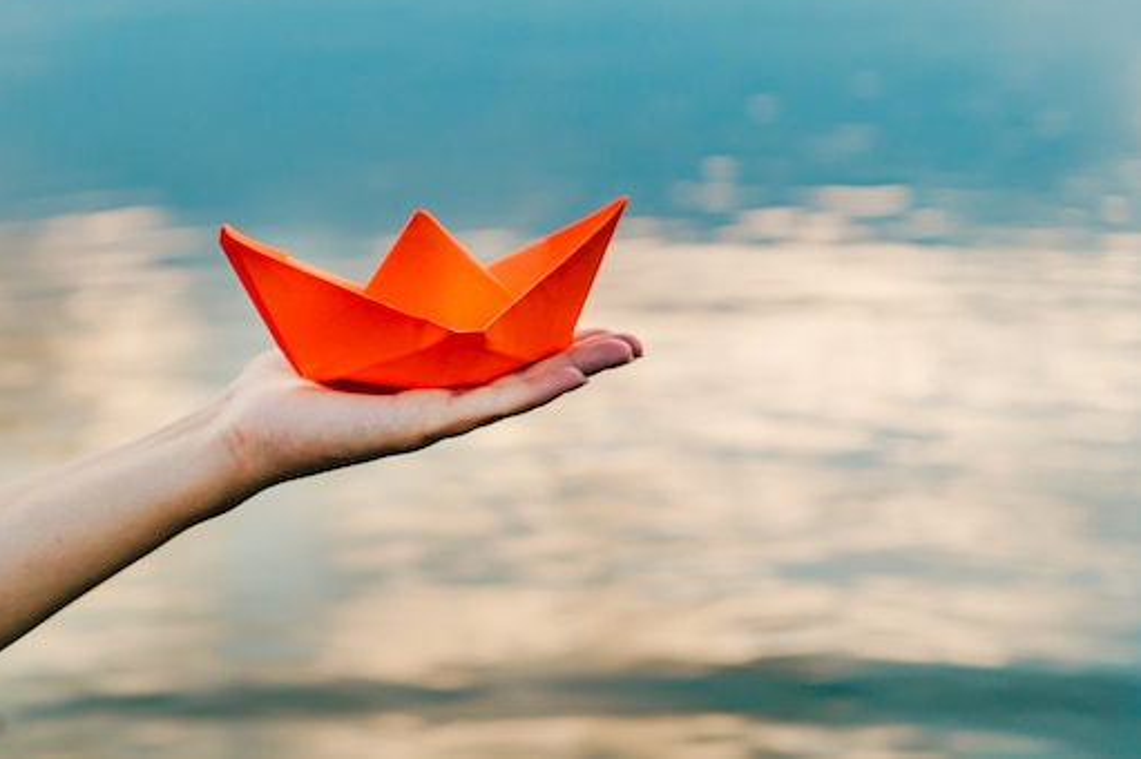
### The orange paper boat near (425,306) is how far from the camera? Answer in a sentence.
It's roughly 4 ft from the lens.

